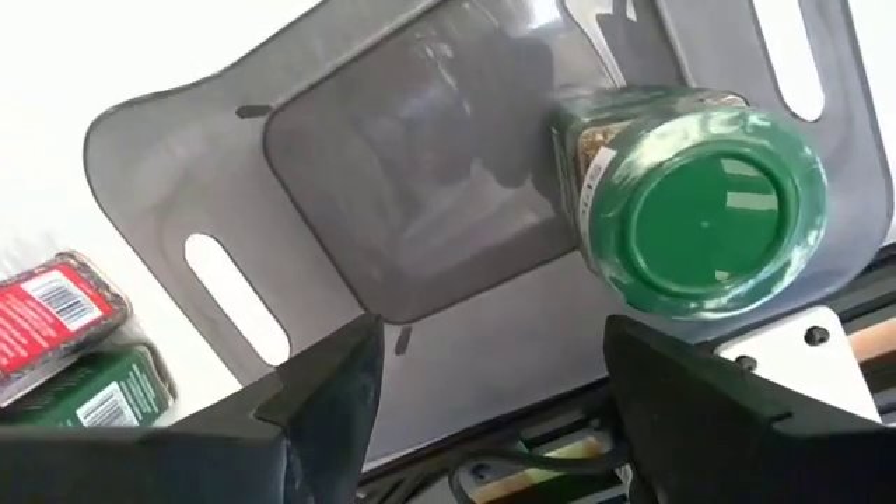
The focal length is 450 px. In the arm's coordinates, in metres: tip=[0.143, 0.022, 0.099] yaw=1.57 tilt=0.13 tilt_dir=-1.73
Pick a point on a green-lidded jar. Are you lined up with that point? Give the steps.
Green-lidded jar: pixel (695, 184)
Spot straight below the gripper: (507, 218)
Gap right in the picture ≈ 0.034 m
Gap up in the picture ≈ 0.039 m
Picture right, in the arm's axes = (cos(yaw), sin(yaw)) = (cos(1.57), sin(1.57)) = (0.001, 1.000)
Picture up, in the arm's axes = (-sin(yaw), cos(yaw)) = (-1.000, 0.001)
Move = gap right × picture right + gap up × picture up = 0.034 × (0.001, 1.000) + 0.039 × (-1.000, 0.001) = (-0.039, 0.034) m
New position = tip + move = (0.143, 0.022) + (-0.039, 0.034) = (0.104, 0.056) m
Length of the move = √((-0.039)² + 0.034²) = 0.052 m
Lined up (within 0.02 m)? 0.052 ≥ 0.02, so no
